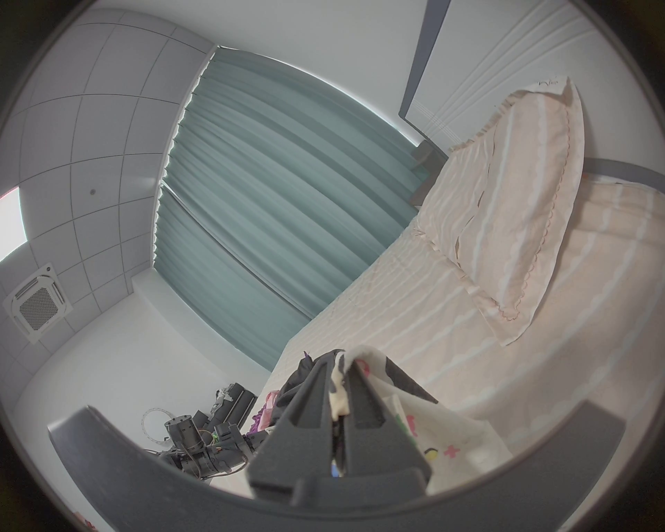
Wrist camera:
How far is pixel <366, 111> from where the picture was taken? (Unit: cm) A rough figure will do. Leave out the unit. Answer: 101
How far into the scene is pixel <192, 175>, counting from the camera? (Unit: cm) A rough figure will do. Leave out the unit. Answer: 148
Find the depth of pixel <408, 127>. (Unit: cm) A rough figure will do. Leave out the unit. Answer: 86
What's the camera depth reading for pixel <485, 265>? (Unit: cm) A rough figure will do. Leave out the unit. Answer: 25
